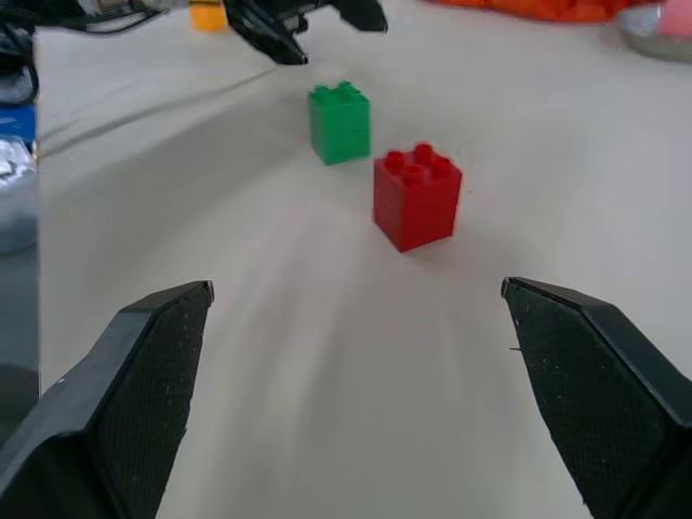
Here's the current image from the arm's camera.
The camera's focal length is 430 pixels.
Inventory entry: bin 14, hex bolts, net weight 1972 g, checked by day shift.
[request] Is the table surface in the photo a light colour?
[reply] Yes, it is whitish.
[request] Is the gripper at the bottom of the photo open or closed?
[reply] The gripper is open.
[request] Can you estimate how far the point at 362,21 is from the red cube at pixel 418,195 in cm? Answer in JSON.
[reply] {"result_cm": 20.8}
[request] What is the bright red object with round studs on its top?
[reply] It is a red toy building block.
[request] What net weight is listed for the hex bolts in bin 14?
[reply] 1972 g
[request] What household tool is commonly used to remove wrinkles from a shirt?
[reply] A clothes iron
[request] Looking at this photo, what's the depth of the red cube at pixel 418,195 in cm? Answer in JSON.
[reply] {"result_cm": 18.8}
